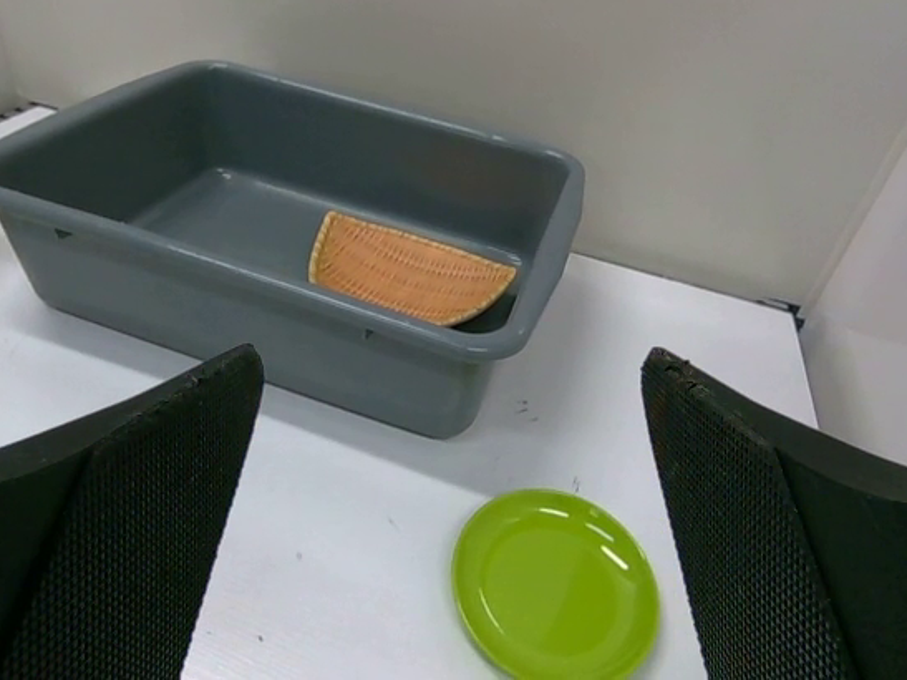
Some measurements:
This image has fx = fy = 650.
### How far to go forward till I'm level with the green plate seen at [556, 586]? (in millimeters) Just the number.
51

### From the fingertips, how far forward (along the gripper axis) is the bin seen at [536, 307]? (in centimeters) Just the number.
22.8

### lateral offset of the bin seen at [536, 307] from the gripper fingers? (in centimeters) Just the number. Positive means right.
5.1

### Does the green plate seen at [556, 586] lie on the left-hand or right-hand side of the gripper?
right

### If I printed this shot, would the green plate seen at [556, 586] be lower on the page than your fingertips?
yes

